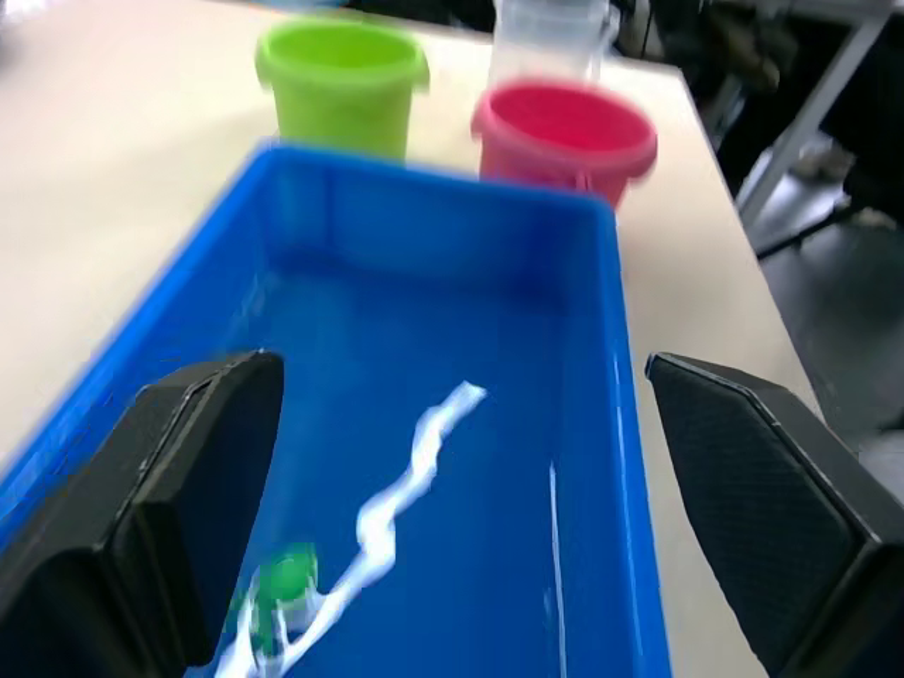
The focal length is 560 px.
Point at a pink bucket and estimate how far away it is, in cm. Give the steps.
Pixel: (547, 151)
Edges: (474, 118), (654, 159)
Apparent size = sqrt((654 - 474)**2 + (159 - 118)**2) = 185 px
Physical size ~ 11.7 cm
Depth = focal length * physical size / apparent size = 560 * 11.7 / 185 = 35.4 cm
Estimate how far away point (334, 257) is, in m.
0.330
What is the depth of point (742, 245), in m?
0.436
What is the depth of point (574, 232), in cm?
30.8
